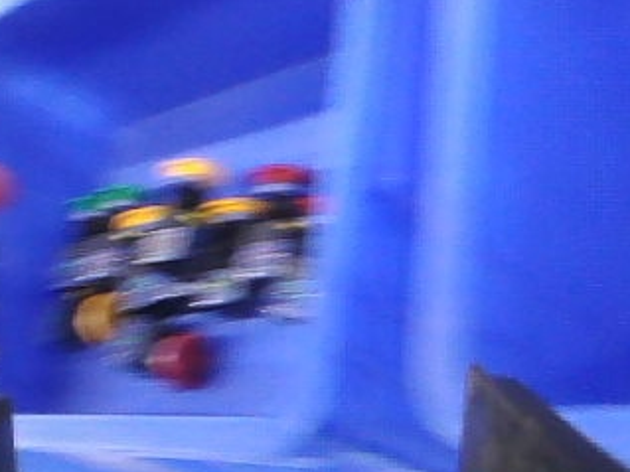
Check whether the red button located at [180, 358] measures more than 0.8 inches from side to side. Yes.
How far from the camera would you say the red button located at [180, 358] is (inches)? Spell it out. Twenty-four inches.
